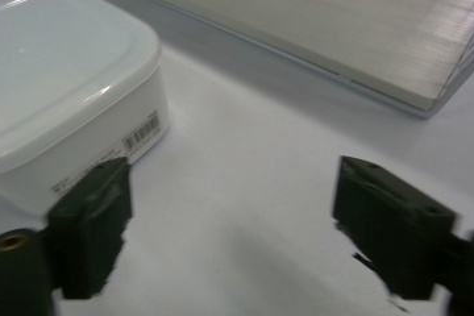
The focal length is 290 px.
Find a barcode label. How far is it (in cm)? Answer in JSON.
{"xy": [146, 131], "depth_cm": 17.3}
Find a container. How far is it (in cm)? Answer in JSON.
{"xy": [82, 99], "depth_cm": 12.9}
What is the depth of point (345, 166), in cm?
9.0
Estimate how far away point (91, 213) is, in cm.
6.8
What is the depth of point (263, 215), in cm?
15.6
